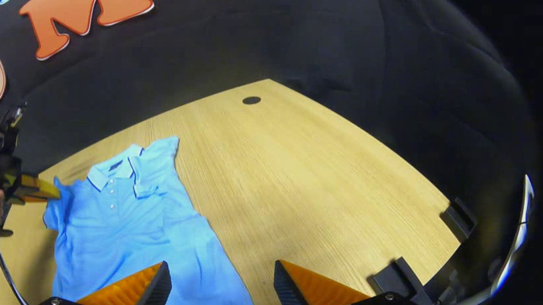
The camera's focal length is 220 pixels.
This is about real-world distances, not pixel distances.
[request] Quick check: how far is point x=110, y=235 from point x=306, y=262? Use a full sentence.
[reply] A straight line from point x=110, y=235 to point x=306, y=262 would be 295 mm long.
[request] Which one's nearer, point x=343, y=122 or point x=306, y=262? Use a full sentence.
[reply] Between point x=343, y=122 and point x=306, y=262, the one more in the foreground is point x=306, y=262.
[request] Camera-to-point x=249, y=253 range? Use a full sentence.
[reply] Point x=249, y=253 has a depth from the camera of 233 mm.
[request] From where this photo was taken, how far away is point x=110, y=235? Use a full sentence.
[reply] Seen from the camera, point x=110, y=235 lies at a depth of 236 mm.
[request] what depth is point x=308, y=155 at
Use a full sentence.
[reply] From the lens, point x=308, y=155 is about 376 mm away.
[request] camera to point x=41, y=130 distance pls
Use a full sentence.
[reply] The camera sees point x=41, y=130 at a depth of 365 mm.
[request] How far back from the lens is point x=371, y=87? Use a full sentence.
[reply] Relative to the camera, point x=371, y=87 sits at a depth of 660 mm.
